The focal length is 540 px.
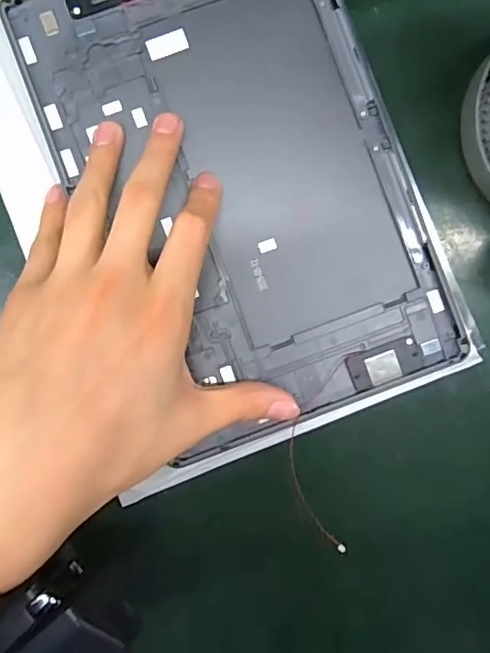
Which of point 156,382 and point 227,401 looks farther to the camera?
point 227,401

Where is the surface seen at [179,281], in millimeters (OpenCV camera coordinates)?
(-28, -20, 229)

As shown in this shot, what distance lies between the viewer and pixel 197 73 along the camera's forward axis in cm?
27.1

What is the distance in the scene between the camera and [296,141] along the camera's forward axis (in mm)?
277

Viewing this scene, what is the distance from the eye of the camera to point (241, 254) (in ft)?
0.907

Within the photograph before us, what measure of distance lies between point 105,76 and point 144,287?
0.406 ft

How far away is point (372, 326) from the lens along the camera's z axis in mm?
282

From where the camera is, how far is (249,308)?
0.916ft

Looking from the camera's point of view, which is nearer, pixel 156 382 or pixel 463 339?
pixel 156 382

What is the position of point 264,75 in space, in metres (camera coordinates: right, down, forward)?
(0.010, -0.132, 0.273)

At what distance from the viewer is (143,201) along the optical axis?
0.232m

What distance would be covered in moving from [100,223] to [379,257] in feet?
0.469

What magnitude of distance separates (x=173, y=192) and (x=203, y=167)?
0.070 ft

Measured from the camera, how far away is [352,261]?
0.281m

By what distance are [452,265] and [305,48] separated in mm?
138

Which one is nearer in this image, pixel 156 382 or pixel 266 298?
pixel 156 382

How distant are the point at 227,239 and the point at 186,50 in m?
0.101

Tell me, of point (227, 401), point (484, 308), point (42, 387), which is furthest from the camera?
point (484, 308)

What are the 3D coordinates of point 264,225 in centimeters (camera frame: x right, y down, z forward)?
(1.0, -5.3, 27.8)

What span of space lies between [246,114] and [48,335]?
154 millimetres

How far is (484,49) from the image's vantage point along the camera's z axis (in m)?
0.269

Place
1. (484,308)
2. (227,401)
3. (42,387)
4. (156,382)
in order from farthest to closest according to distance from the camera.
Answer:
(484,308) → (227,401) → (156,382) → (42,387)

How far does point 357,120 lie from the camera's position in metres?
0.274
